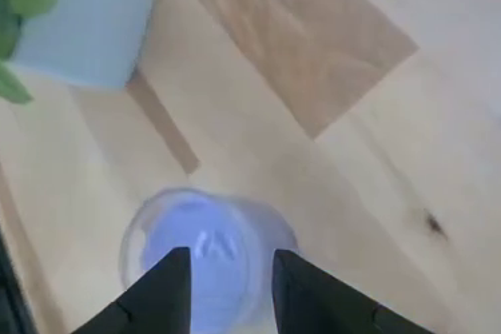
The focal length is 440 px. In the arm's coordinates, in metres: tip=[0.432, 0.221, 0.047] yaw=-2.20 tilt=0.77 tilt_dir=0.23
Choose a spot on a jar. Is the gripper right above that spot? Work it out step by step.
Jar: at (205, 250)
Going straight down, the gripper lands at: (319, 259)
Gap right in the image ≈ -0.022 m
Gap up in the image ≈ 0.004 m
Image right, in the arm's axes = (cos(yaw), sin(yaw)) = (cos(-2.20), sin(-2.20)) = (-0.589, -0.808)
Image up, in the arm's axes = (-sin(yaw), cos(yaw)) = (0.808, -0.589)
Move = gap right × image right + gap up × image up = -0.022 × (-0.589, -0.808) + 0.004 × (0.808, -0.589) = (0.016, 0.015) m
Target = tip + move = (0.432, 0.221) + (0.016, 0.015) = (0.448, 0.236) m
Distance to move = √(0.016² + 0.015²) = 0.022 m
Lined up (within 0.02 m)? 0.022 ≥ 0.02, so no
